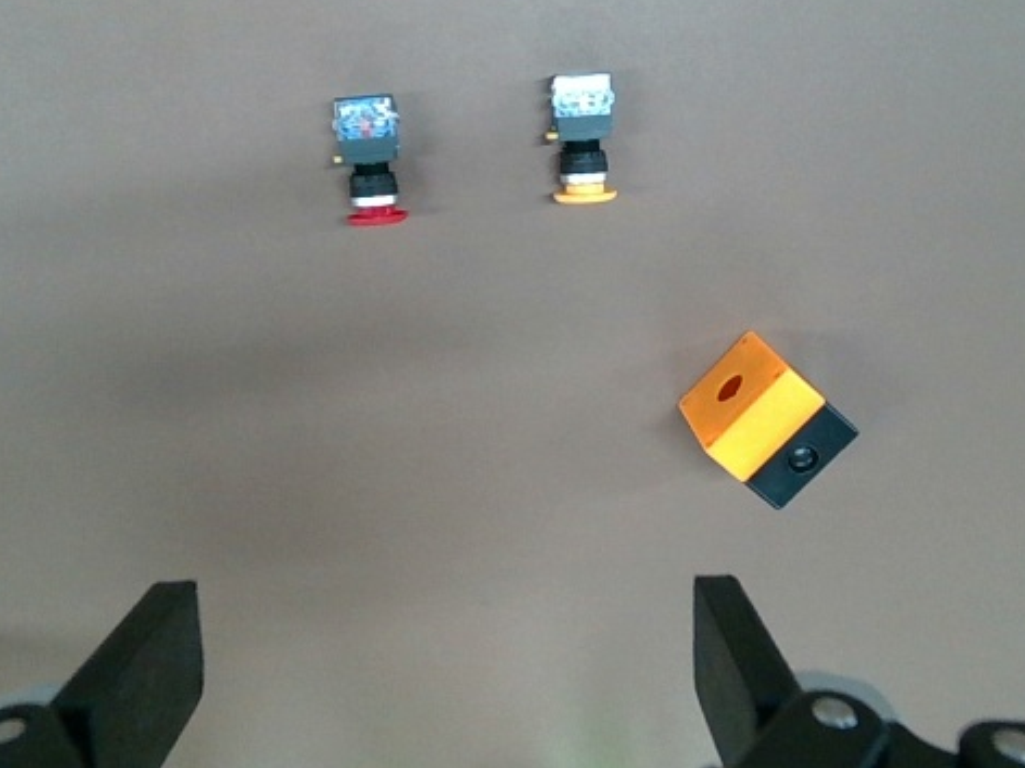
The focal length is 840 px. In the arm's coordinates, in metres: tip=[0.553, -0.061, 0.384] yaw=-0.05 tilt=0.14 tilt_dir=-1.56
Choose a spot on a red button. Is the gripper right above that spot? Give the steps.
Red button: at (372, 161)
Going straight down, the gripper lands at: (473, 228)
Error right in the picture ≈ -0.059 m
Error up in the picture ≈ 0.046 m
Picture right, in the arm's axes = (cos(yaw), sin(yaw)) = (cos(-0.05), sin(-0.05)) = (0.999, -0.050)
Picture up, in the arm's axes = (-sin(yaw), cos(yaw)) = (0.050, 0.999)
Move = error right * picture right + error up * picture up = -0.059 * (0.999, -0.050) + 0.046 * (0.050, 0.999) = (-0.057, 0.049) m
New position = tip + move = (0.553, -0.061) + (-0.057, 0.049) = (0.496, -0.012) m
Length of the move = sqrt((-0.057)^2 + 0.049^2) = 0.075 m
Lined up (within 0.02 m)? 0.075 >= 0.02, so no
